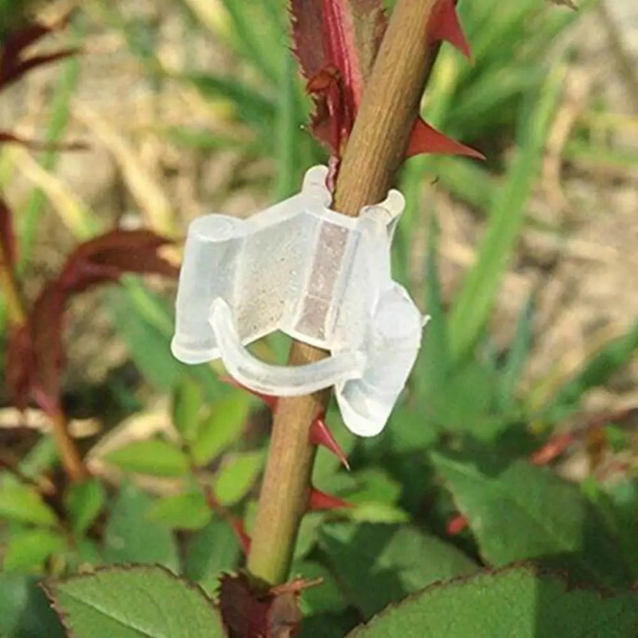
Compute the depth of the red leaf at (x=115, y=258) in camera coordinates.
It's roughly 27.1 cm from the lens.
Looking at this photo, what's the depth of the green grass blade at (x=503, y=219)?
That's 38.6 cm.
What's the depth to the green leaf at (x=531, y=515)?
25.3 cm.
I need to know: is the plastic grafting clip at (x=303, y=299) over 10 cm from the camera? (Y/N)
Y.
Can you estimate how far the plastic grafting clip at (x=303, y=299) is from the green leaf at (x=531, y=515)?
Roughly 7.2 cm in a straight line.
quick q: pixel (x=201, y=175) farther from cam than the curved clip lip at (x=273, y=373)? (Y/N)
Y.
